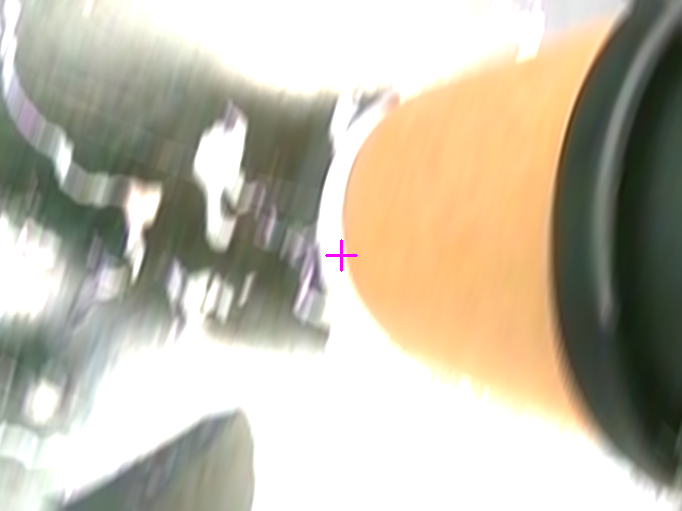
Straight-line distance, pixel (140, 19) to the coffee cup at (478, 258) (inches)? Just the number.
3.2

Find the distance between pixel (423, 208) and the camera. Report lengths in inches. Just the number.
7.1

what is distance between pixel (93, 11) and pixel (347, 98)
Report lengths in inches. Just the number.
2.2

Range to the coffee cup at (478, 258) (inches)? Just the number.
6.5

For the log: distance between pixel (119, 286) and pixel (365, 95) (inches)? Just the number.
2.6

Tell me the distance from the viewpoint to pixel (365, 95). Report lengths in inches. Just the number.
8.8

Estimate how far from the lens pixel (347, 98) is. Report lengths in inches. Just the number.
8.7

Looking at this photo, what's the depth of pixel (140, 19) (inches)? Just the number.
7.8

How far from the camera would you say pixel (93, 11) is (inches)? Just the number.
7.6

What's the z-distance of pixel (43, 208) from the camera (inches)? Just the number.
7.5

